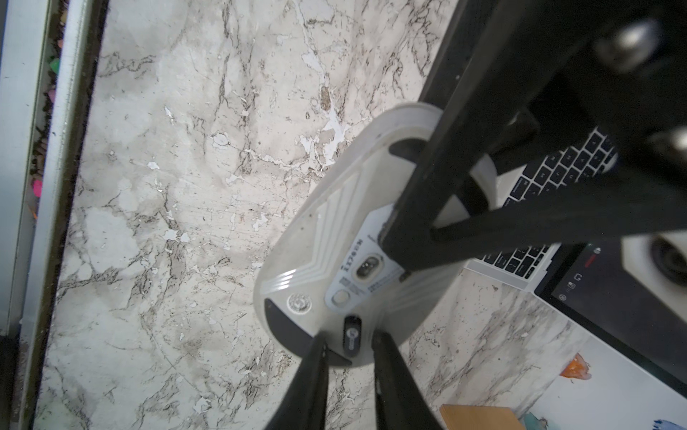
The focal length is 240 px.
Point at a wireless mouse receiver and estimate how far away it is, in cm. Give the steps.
Pixel: (352, 335)
Edges: (351, 357), (353, 315)
Apparent size = √((353 - 351)² + (357 - 315)²) = 42 px
Physical size ≈ 1.7 cm
Depth = focal length × physical size / apparent size = 240 × 1.7 / 42 = 9.7 cm
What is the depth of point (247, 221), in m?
0.227
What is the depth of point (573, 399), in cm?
40.5
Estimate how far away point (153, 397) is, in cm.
27.6
